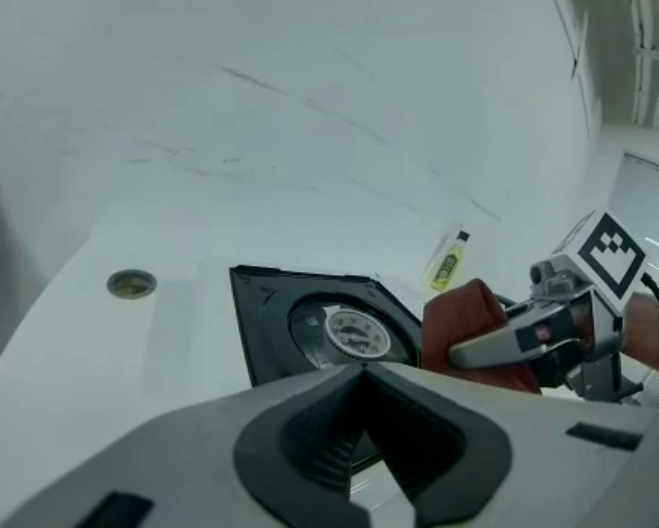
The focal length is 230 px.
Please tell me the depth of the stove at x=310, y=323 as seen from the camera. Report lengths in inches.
8.5
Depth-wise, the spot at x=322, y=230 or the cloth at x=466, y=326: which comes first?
cloth at x=466, y=326
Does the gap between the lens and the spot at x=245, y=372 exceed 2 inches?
yes
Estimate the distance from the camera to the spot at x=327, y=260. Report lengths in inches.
20.5
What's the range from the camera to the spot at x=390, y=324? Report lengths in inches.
10.2
